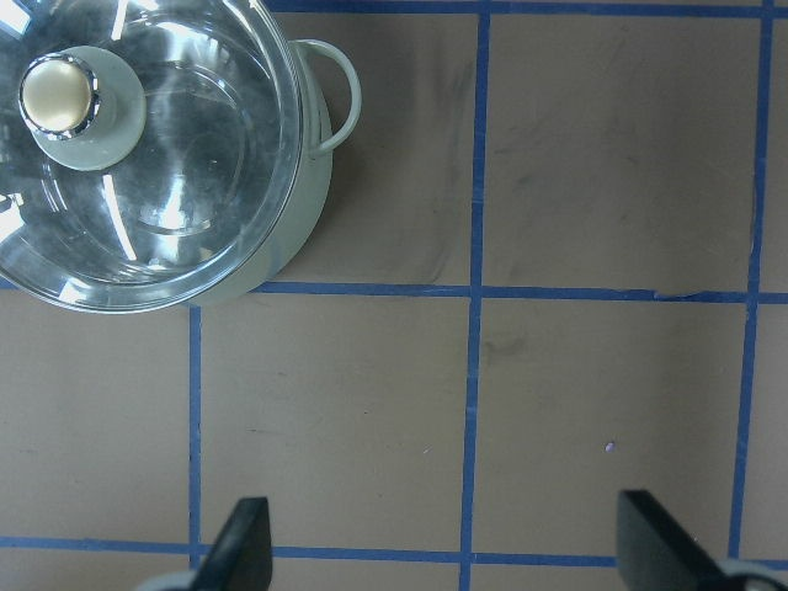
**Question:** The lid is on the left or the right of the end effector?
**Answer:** Left!

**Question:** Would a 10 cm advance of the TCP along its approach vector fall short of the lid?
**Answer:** yes

